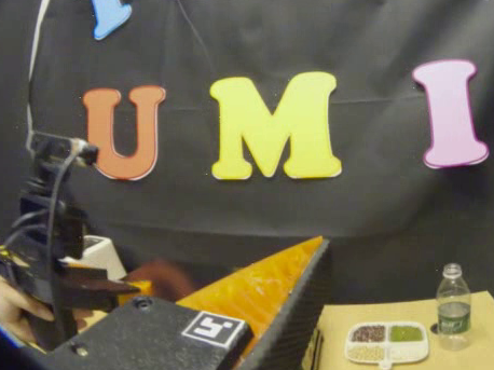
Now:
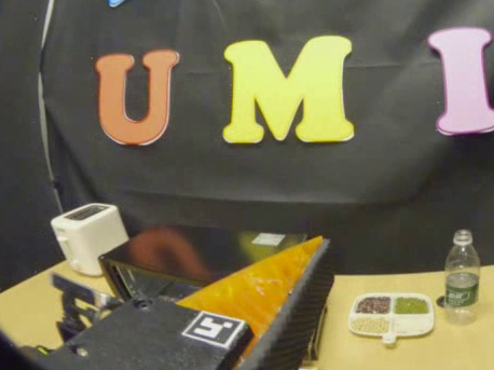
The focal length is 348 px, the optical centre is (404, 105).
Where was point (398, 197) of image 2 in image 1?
[388, 230]
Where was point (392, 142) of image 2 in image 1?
[379, 177]
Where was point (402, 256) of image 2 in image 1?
[395, 286]
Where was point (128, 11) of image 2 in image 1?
[113, 45]
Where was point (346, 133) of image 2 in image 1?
[334, 169]
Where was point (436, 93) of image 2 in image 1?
[422, 127]
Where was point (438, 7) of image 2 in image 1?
[422, 39]
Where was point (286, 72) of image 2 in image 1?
[272, 109]
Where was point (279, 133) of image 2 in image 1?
[268, 169]
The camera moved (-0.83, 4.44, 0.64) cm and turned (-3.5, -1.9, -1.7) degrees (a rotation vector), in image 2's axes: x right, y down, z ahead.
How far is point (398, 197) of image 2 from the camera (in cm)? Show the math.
Same point in image 1: (388, 230)
Lens distortion: too large to triangulate
Depth ≈ 87.2 cm
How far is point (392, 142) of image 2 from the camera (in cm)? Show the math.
Same point in image 1: (379, 177)
Lens distortion: too large to triangulate
Depth ≈ 88.0 cm
